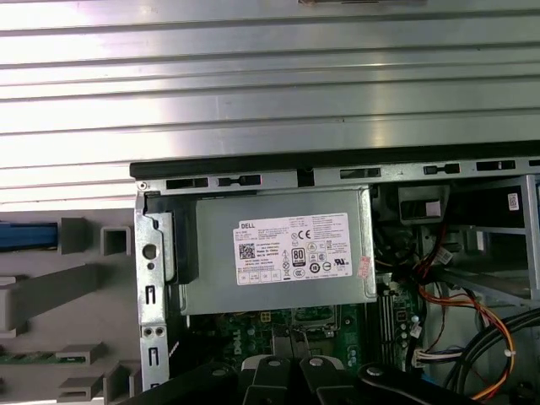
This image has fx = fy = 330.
Query: Is the width of the power supply above 4 centimeters? Return a boolean.
Result: true
Query: What's the camera's distance to the carrier?
Result: about 29.1 centimeters
Query: distance camera the power supply
Result: about 22.2 centimeters
Query: Work out how long the power supply is.
Result: about 11.6 centimeters
